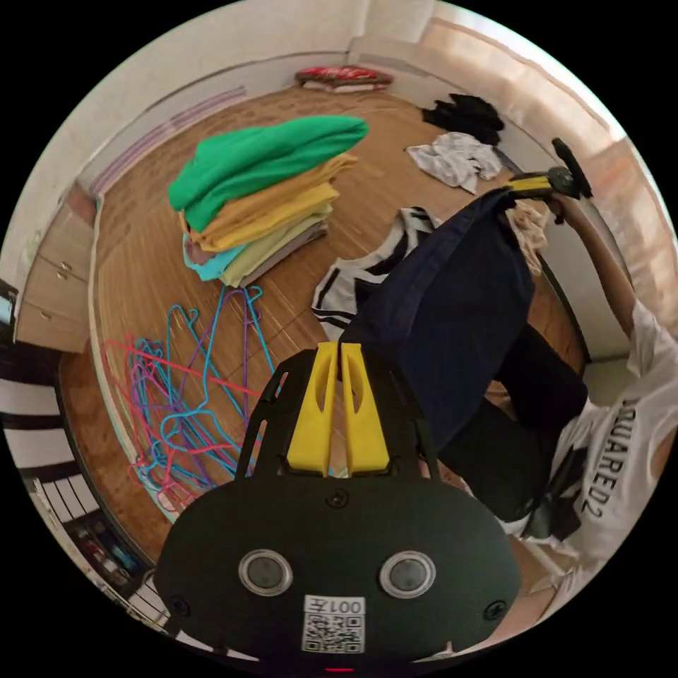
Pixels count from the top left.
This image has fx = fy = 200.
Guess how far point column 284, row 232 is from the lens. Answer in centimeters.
34.2 cm.
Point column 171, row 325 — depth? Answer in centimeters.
36.2 cm.
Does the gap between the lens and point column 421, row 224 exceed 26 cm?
Yep.
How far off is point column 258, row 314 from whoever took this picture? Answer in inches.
15.1 in.
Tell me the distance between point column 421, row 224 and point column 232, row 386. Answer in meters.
0.578 m.
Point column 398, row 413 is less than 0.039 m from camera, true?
Nope.
